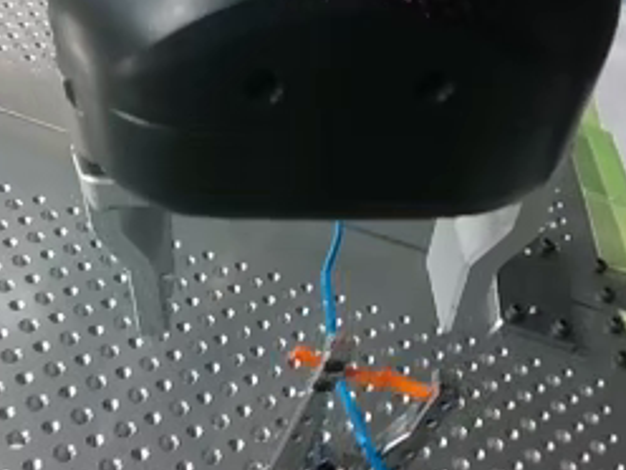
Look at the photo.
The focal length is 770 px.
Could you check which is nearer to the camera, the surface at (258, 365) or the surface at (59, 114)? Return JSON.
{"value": "surface at (258, 365)"}
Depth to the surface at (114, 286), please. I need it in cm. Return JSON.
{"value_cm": 39.1}
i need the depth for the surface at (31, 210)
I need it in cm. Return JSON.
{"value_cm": 41.3}
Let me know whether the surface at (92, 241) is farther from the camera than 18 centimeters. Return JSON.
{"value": true}
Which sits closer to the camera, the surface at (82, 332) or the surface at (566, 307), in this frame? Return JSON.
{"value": "surface at (82, 332)"}
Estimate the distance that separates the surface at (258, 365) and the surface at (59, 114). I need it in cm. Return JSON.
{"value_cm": 22.4}
